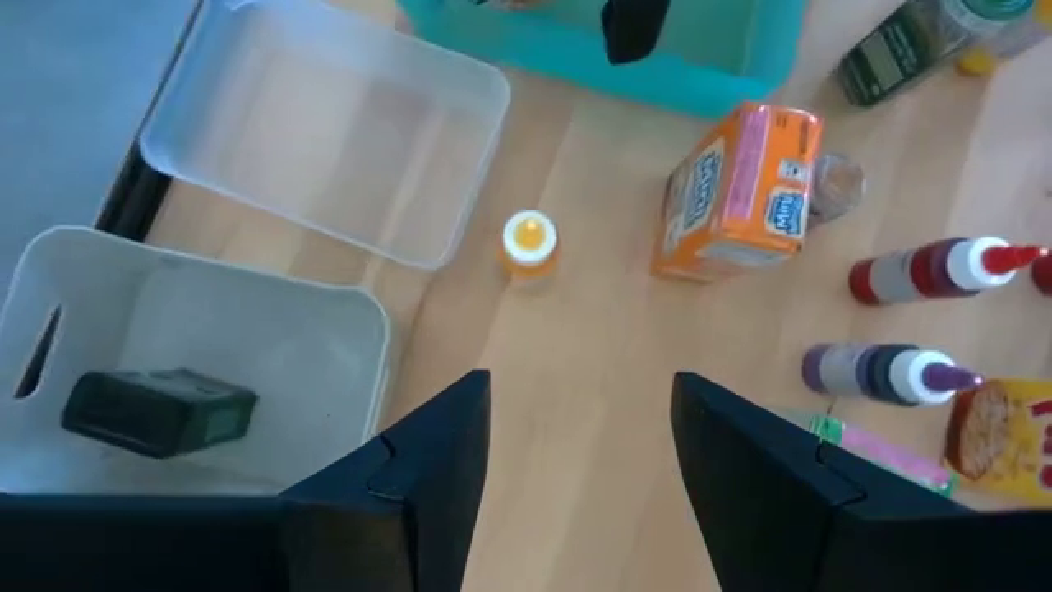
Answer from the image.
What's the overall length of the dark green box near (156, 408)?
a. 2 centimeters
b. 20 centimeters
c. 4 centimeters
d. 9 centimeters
d. 9 centimeters

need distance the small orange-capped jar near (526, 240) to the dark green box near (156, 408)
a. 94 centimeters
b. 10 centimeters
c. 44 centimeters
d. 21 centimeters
d. 21 centimeters

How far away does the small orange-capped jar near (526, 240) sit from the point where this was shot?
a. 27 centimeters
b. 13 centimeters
a. 27 centimeters

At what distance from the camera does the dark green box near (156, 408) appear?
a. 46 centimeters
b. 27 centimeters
b. 27 centimeters

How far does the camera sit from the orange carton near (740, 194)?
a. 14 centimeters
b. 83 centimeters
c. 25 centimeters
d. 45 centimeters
c. 25 centimeters

